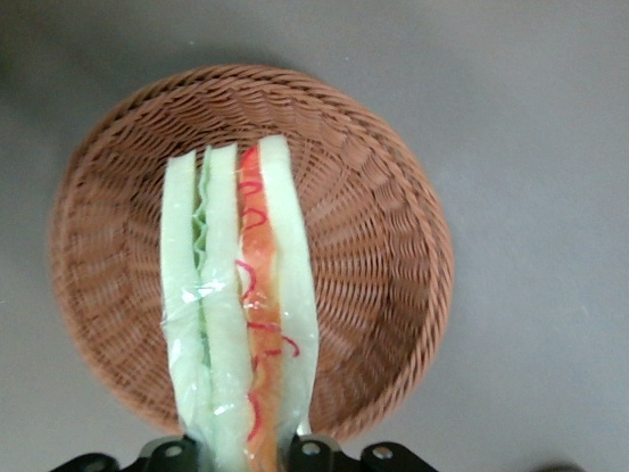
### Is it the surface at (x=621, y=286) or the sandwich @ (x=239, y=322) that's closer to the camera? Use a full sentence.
Between the surface at (x=621, y=286) and the sandwich @ (x=239, y=322), the lens is nearest to the sandwich @ (x=239, y=322).

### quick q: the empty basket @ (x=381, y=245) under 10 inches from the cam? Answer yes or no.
no

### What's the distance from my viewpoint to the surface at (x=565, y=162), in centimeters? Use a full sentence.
From the lens, the surface at (x=565, y=162) is about 33.0 centimeters away.

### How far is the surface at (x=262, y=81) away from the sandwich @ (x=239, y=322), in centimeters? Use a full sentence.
A string stretched from the surface at (x=262, y=81) to the sandwich @ (x=239, y=322) would measure 19.3 centimeters.

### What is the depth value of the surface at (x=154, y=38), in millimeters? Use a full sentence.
The camera sees the surface at (x=154, y=38) at a depth of 330 millimeters.

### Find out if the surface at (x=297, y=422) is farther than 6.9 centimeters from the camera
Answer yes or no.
yes

